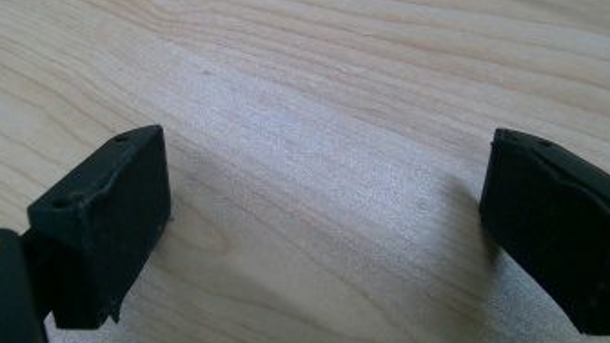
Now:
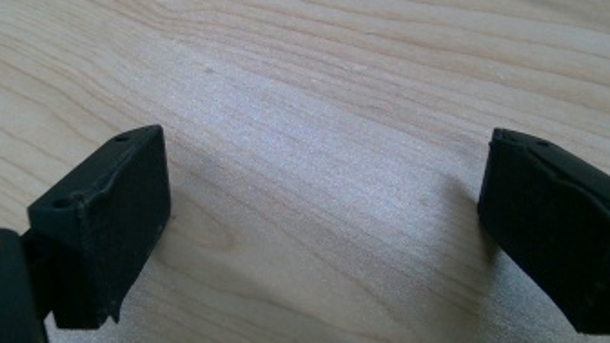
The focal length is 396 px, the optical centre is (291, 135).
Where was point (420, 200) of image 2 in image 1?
[417, 204]
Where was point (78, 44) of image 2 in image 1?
[76, 46]
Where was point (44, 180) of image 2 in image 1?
[40, 183]
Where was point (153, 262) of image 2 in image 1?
[150, 265]
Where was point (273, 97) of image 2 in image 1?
[270, 99]
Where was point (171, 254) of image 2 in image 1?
[167, 258]
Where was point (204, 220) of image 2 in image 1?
[200, 223]
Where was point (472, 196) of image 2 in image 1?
[471, 199]
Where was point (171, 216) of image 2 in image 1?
[170, 218]
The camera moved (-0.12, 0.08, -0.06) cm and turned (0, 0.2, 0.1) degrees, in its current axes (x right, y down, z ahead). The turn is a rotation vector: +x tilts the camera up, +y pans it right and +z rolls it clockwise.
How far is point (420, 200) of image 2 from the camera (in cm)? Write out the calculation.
Same point in image 1: (417, 204)
Lens distortion: small
Corrected for the turn = (417, 204) rotated by (0, -0.2, -0.1) degrees = (416, 204)
Parallax in x = 416 - 420 = -4 px, too small to triangulate
Depth by eye ≈ 10.3 cm
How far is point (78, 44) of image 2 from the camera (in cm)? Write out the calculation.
Same point in image 1: (76, 46)
Lens distortion: small
Corrected for the turn = (76, 46) rotated by (0, -0.2, -0.1) degrees = (74, 46)
Parallax in x = 74 - 78 = -4 px, too small to triangulate
Depth by eye ≈ 12.6 cm
